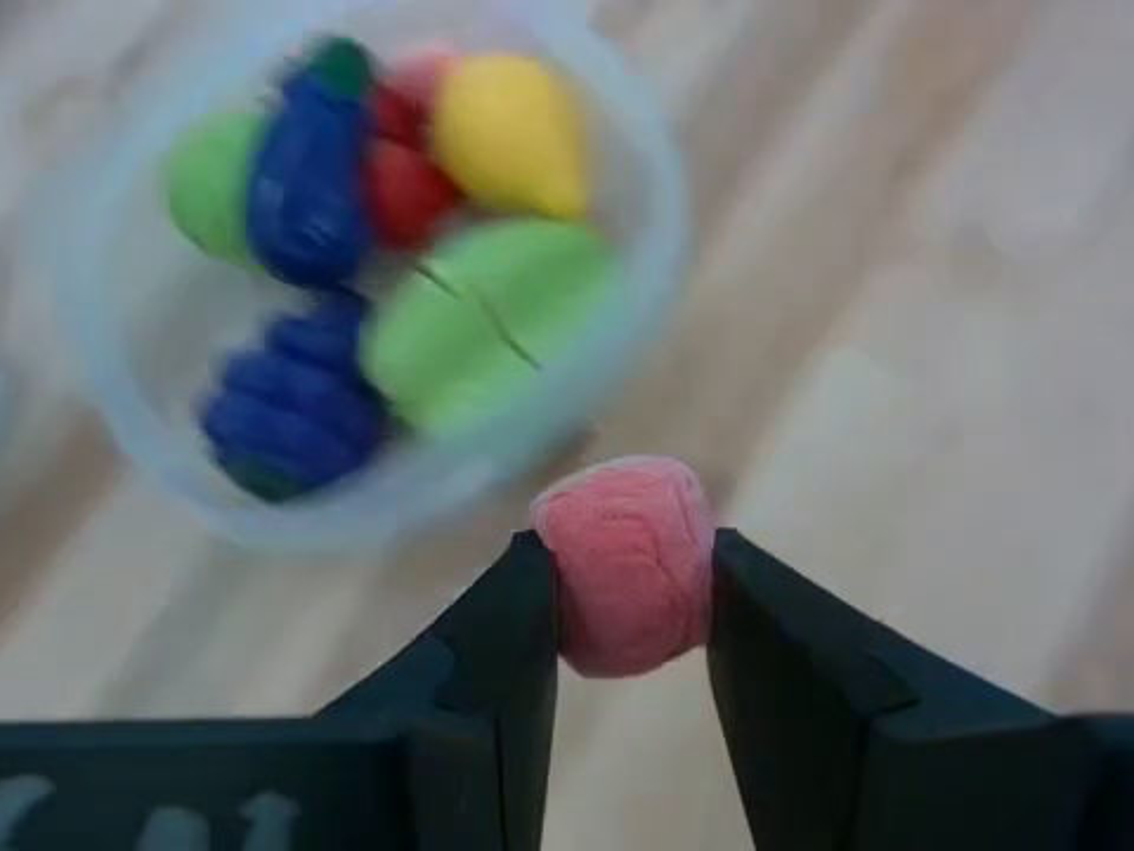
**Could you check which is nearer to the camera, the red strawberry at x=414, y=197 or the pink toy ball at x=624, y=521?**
pink toy ball

